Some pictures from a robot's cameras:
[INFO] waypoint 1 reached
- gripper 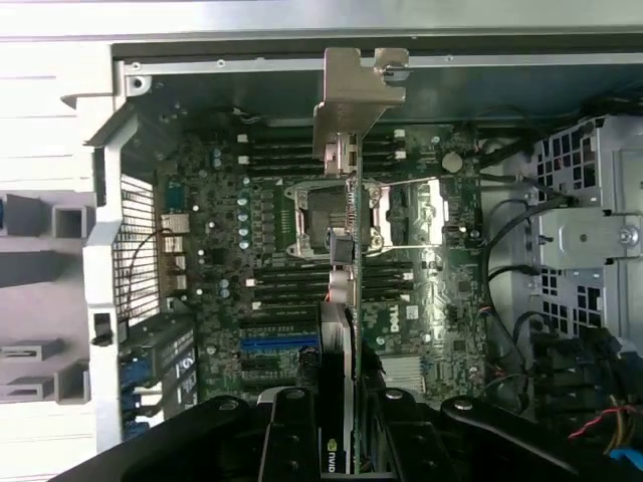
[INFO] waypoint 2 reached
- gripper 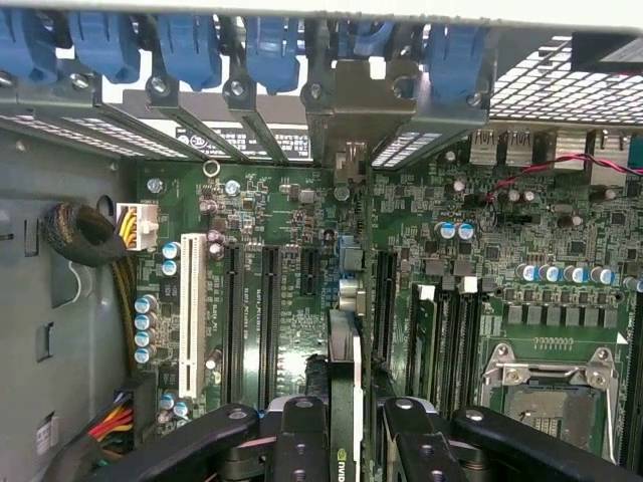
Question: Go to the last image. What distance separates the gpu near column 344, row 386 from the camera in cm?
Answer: 12.9 cm

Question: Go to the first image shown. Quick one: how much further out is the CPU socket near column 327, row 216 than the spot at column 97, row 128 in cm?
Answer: 15.0 cm

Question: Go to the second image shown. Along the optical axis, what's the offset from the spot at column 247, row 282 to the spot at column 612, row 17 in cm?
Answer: -15.3 cm

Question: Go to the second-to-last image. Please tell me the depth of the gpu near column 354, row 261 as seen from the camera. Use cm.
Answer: 14.9 cm

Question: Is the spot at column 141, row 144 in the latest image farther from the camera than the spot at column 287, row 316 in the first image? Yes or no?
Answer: no

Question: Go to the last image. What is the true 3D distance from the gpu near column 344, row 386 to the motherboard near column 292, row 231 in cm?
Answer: 10.2 cm

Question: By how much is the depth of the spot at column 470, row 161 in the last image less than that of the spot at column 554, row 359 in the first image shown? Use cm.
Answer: 12.6 cm

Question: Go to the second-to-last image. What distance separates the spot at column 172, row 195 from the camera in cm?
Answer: 37.2 cm

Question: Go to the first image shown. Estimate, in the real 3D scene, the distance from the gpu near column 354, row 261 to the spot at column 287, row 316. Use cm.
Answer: 24.6 cm

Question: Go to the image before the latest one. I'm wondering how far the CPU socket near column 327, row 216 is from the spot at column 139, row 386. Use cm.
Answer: 21.4 cm

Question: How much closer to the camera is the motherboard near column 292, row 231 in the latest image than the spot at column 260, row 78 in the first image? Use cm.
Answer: 3.8 cm

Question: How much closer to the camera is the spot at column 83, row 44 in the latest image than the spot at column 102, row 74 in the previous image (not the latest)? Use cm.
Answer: 14.0 cm

